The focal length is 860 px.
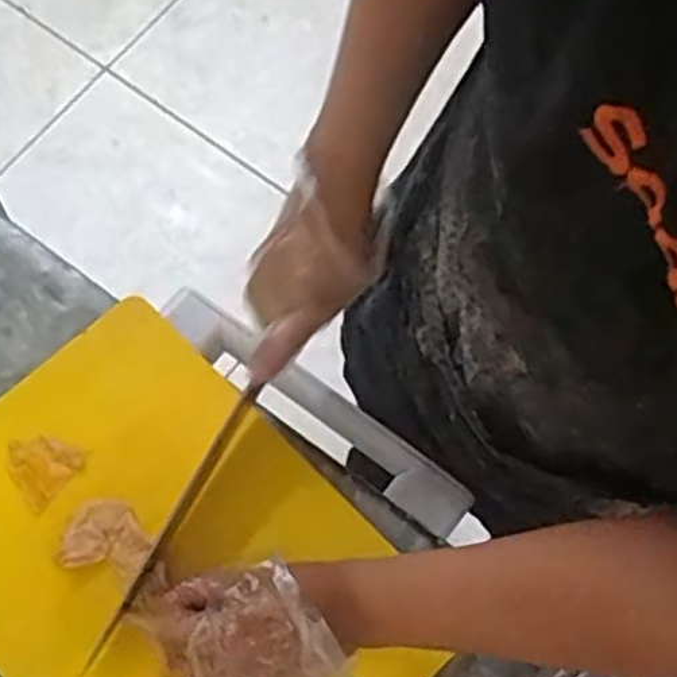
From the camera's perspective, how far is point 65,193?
1726mm

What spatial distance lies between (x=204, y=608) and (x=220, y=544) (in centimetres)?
6.8

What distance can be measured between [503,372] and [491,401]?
1.20 inches

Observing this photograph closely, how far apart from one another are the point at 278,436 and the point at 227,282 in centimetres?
103.3

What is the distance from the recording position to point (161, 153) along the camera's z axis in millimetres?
1762

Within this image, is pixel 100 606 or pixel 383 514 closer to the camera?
pixel 100 606

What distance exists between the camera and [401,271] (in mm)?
585

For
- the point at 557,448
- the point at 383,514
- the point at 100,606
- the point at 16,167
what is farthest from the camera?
the point at 16,167

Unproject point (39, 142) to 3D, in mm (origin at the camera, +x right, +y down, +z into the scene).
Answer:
(-587, -374, 1745)

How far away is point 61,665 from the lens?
1.696ft

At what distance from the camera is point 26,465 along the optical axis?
576mm

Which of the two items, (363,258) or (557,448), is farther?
(363,258)

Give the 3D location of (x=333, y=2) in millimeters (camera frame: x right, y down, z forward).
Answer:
(-14, -668, 1889)

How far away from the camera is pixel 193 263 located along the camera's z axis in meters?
1.661

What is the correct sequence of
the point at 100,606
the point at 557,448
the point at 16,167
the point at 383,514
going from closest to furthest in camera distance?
the point at 557,448 → the point at 100,606 → the point at 383,514 → the point at 16,167

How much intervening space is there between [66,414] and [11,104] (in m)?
1.359

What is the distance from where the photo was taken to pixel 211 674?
48.0 centimetres

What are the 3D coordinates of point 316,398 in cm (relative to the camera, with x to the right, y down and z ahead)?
(-1.8, 4.8, 66.3)

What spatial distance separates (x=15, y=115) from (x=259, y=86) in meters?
0.485

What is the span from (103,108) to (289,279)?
1.375 m

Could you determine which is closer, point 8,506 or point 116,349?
point 8,506

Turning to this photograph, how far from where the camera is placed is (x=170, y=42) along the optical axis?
72.59 inches

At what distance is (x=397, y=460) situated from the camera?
0.650 metres
